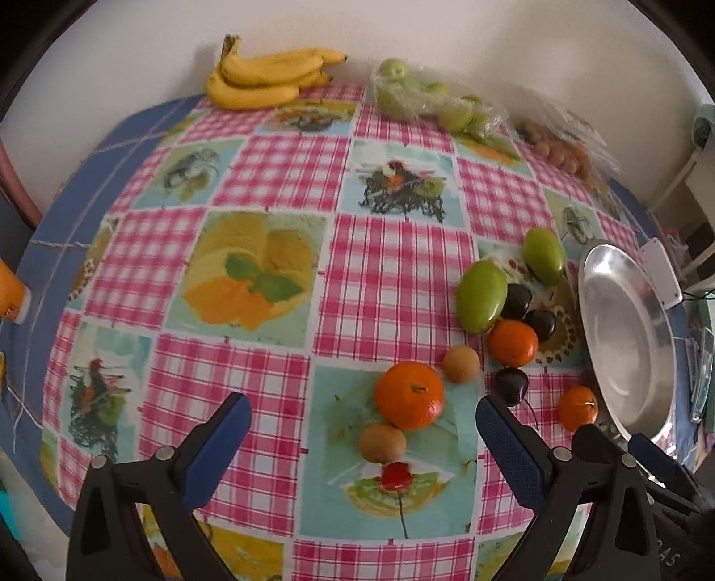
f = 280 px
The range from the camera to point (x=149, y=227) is 20.6 centimeters.
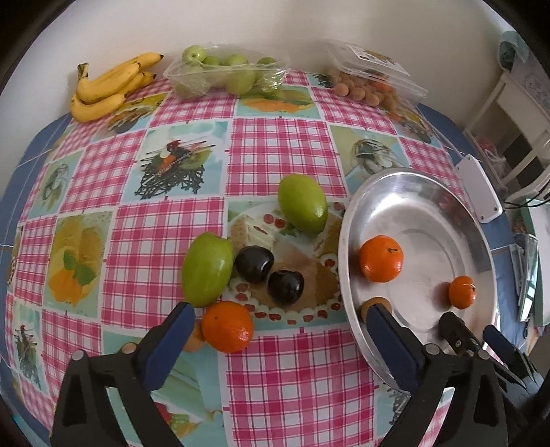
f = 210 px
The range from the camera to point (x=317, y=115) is 25.3 centimeters.
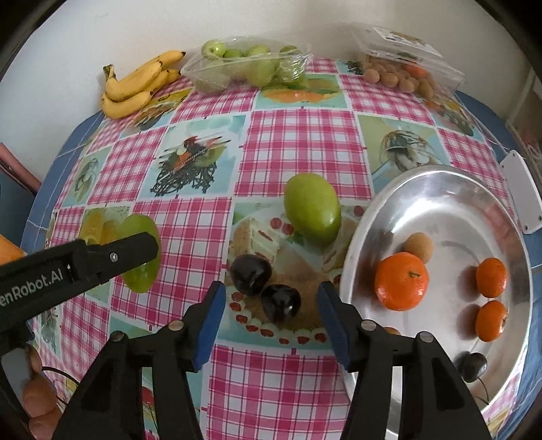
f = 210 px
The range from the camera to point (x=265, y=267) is 13.7 centimeters.
